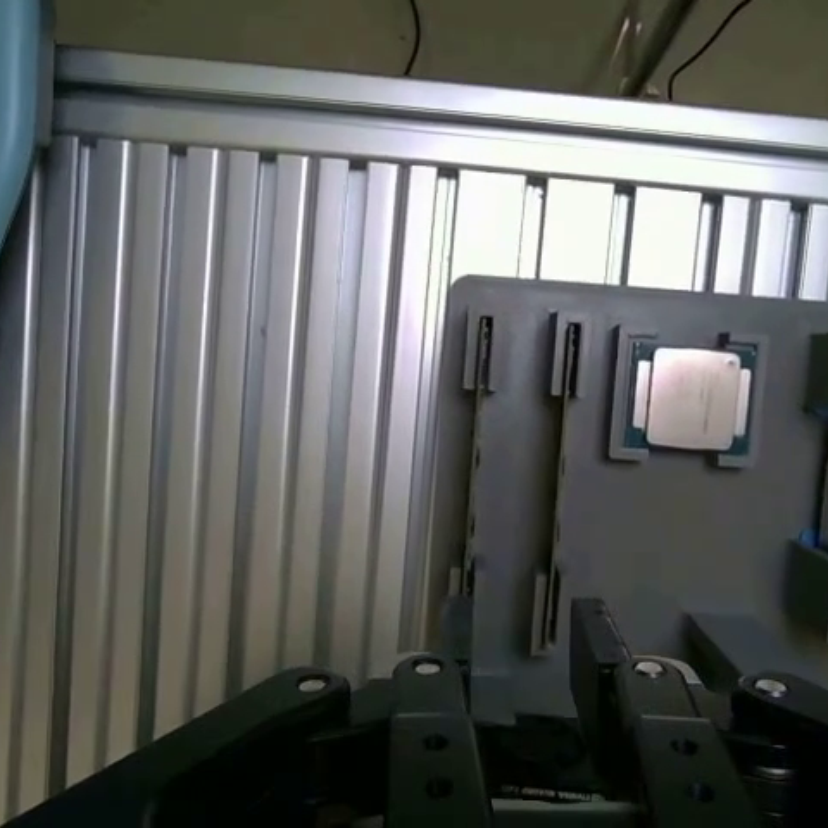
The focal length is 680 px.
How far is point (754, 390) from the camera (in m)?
0.289
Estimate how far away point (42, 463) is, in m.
0.308
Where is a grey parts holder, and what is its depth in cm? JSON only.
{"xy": [545, 518], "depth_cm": 30.3}
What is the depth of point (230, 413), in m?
0.307
